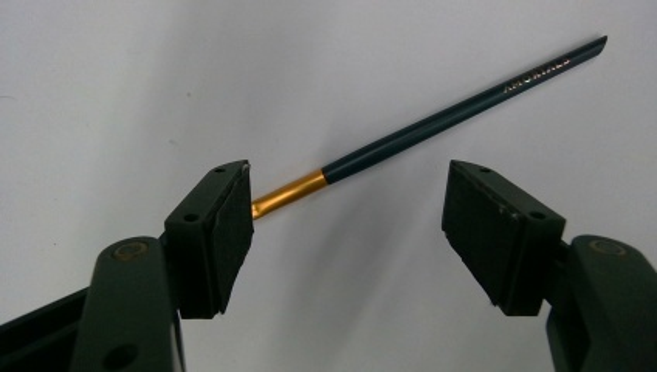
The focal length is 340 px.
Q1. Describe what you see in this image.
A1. A thin dark brush-like stick with a gold-coloured section lies on a plain pale surface, with two black gripper fingers in the foreground.

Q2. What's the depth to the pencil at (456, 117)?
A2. 0.123 m

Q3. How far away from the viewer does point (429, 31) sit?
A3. 0.122 m

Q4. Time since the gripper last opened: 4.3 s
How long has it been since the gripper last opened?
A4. It has been 4.3 seconds since the gripper last opened.

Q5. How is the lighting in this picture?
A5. The lighting is dim and soft, with faint shadows on the pale surface.

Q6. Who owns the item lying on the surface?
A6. Can't tell from the photo.

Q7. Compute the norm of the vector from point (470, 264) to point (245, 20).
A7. 0.114 m

